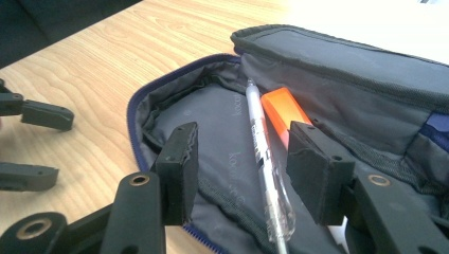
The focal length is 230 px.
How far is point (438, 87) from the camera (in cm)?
14.6
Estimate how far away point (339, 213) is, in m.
0.075
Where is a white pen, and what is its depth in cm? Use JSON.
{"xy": [280, 214], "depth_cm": 12.9}
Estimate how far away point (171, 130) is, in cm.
19.3
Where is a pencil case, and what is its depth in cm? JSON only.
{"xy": [370, 90], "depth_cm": 15.7}
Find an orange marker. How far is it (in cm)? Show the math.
Pixel: (284, 111)
Endpoints: (273, 123), (300, 107)
Size in the image = √((300 − 273)² + (123 − 107)²) = 31 px
Real size ≈ 2.3 cm
Depth = focal length × real size ÷ size in the image = 230 × 2.3 ÷ 31 = 17.1 cm
